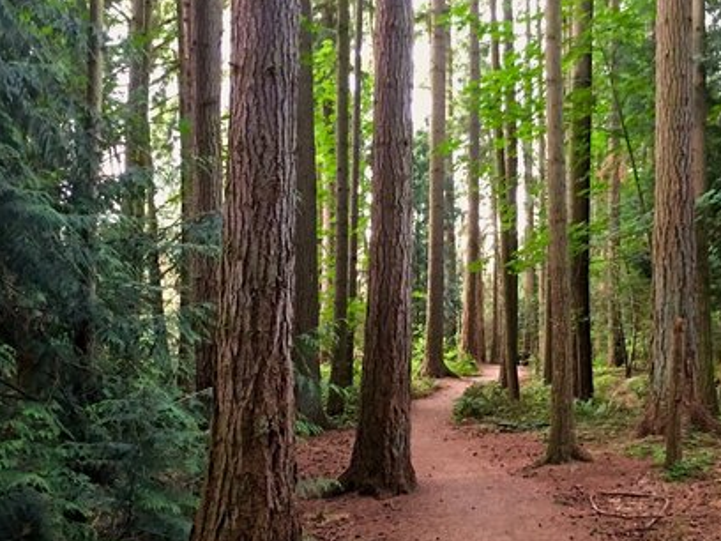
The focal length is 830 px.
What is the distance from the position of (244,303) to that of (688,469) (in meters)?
6.21

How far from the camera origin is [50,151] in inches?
326

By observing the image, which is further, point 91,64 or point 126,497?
point 91,64

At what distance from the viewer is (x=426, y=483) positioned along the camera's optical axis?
34.2 feet

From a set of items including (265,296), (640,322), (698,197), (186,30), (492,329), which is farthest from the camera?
(492,329)

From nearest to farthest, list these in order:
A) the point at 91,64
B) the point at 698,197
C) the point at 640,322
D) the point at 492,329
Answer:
the point at 91,64 < the point at 698,197 < the point at 640,322 < the point at 492,329

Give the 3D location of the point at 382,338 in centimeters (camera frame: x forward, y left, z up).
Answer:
(1005, -28, -83)

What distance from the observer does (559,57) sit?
11299mm

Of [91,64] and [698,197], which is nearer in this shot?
[91,64]

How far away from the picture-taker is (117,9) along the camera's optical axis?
19.0 metres

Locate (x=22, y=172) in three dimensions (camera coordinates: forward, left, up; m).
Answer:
(7.47, 2.95, 0.84)

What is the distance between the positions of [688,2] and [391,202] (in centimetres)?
513

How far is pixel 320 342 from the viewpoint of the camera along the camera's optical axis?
45.3 ft

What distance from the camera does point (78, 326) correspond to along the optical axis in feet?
26.6

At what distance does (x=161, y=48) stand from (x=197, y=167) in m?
8.12

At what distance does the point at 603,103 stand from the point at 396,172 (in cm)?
830

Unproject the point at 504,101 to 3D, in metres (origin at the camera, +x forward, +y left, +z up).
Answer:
(18.62, -3.21, 3.72)

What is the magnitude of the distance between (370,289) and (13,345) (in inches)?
165

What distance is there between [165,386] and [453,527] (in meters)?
3.39

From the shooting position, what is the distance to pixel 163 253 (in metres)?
9.59

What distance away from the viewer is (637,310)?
2161 centimetres

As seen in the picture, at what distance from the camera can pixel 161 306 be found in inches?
377

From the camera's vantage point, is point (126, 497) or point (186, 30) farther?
point (186, 30)
